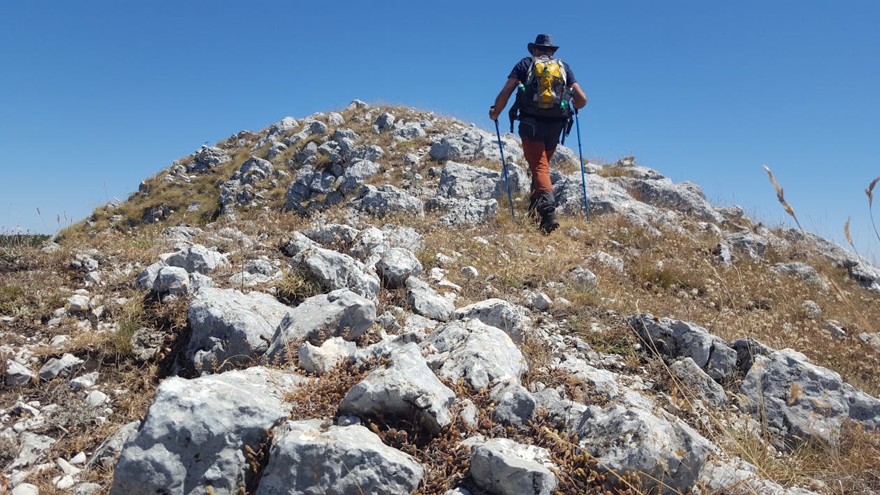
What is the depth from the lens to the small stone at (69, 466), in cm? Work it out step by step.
Edges: (56, 460), (78, 473)
Physical size parallel to the image plane ≈ 16.1 cm
Apparent size = sqrt((78 - 56)^2 + (473 - 460)^2) = 26 px
Focal length ≈ 470 px
Depth = focal length * physical size / apparent size = 470 * 16.1 / 26 = 291.0 cm
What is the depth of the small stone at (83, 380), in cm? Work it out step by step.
Edges: (69, 386), (98, 376)
Physical size parallel to the image plane ≈ 23.9 cm
Apparent size = sqrt((98 - 69)^2 + (386 - 376)^2) = 31 px
Depth = focal length * physical size / apparent size = 470 * 23.9 / 31 = 362.4 cm
